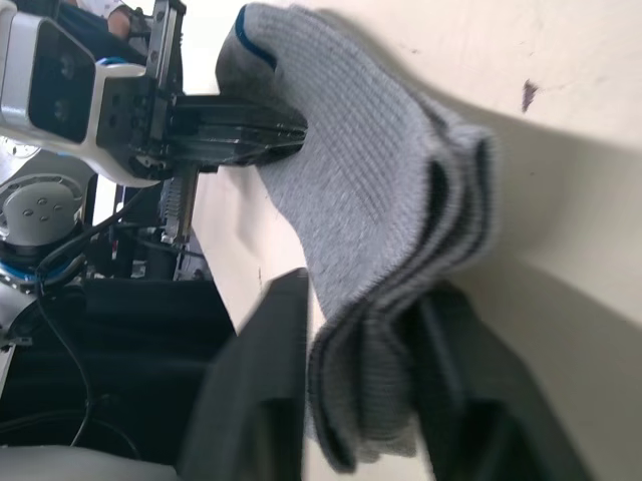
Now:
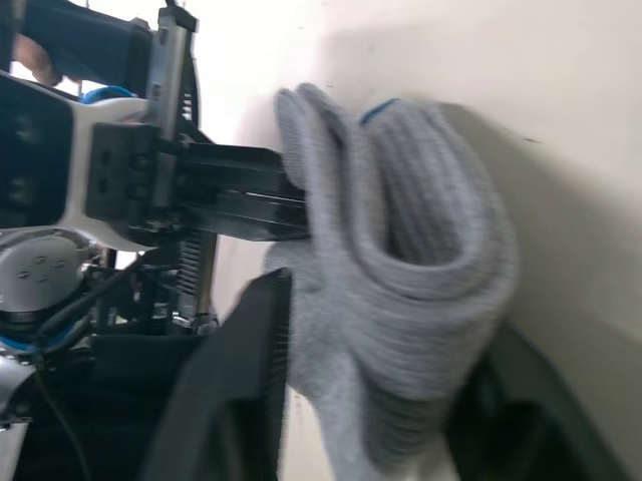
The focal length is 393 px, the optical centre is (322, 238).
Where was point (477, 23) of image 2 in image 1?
out of view
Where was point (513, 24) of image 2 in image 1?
out of view
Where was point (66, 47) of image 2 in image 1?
out of view
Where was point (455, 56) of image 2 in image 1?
out of view
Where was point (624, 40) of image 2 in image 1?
out of view
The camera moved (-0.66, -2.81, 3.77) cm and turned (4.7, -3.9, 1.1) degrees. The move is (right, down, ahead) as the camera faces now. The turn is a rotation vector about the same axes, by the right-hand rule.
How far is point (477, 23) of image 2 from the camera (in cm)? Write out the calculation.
Same point in image 1: out of view, so can't triangulate
Depth: about 9.8 cm
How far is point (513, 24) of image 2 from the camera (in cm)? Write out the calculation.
Same point in image 1: out of view, so can't triangulate
Depth: about 8.9 cm
